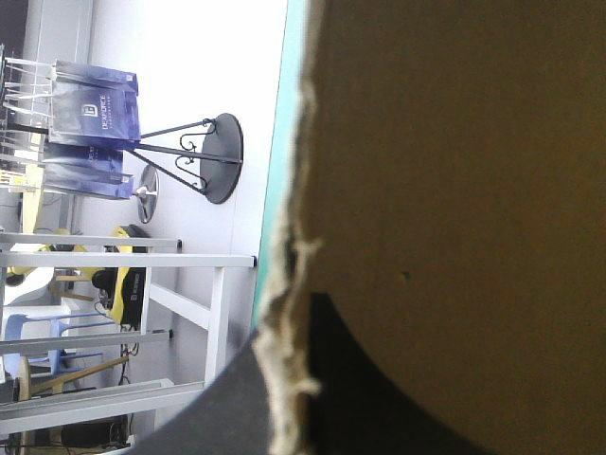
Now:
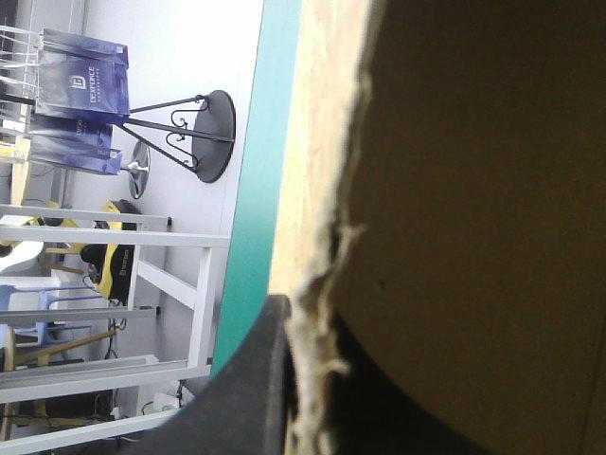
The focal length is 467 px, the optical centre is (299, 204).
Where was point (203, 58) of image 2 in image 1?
[208, 83]
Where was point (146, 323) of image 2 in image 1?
[159, 347]
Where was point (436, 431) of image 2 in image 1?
on the gripper
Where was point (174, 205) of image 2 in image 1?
[183, 227]
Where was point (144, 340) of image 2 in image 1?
[158, 364]
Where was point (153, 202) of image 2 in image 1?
[162, 225]
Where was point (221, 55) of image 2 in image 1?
[226, 79]
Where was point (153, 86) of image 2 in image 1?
[160, 112]
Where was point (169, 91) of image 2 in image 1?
[175, 116]
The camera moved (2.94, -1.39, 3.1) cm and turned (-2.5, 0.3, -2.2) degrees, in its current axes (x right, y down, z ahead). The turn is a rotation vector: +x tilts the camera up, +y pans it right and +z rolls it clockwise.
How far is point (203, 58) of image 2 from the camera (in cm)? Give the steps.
In image 1: (208, 83)
Lens distortion: small
With the camera's turn undone = (208, 83) rotated by (2.5, -0.3, 2.2) degrees = (209, 57)
Parallax in x = 209 - 203 = 6 px, too small to triangulate
Estimated depth ≈ 234.7 cm
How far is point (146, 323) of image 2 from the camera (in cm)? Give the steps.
In image 1: (159, 347)
Lens distortion: small
With the camera's turn undone = (159, 347) rotated by (2.5, -0.3, 2.2) degrees = (153, 320)
Parallax in x = 153 - 146 = 7 px, too small to triangulate
Estimated depth ≈ 267.1 cm
